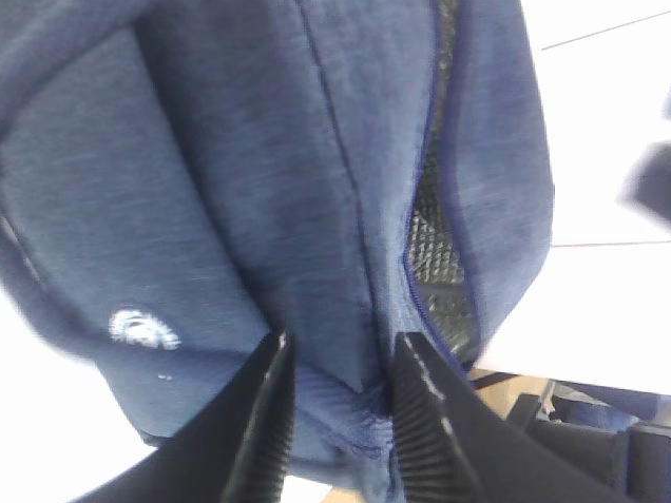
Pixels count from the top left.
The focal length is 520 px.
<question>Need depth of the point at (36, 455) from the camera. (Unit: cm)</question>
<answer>roughly 23 cm</answer>
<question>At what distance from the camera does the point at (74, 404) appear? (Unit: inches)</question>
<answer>roughly 10 in</answer>
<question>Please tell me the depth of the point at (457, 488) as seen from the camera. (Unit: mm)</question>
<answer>roughly 70 mm</answer>
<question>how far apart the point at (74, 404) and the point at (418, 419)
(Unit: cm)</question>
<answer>roughly 21 cm</answer>
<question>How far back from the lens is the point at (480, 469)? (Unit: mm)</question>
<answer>roughly 69 mm</answer>
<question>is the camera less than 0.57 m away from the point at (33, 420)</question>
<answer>yes</answer>
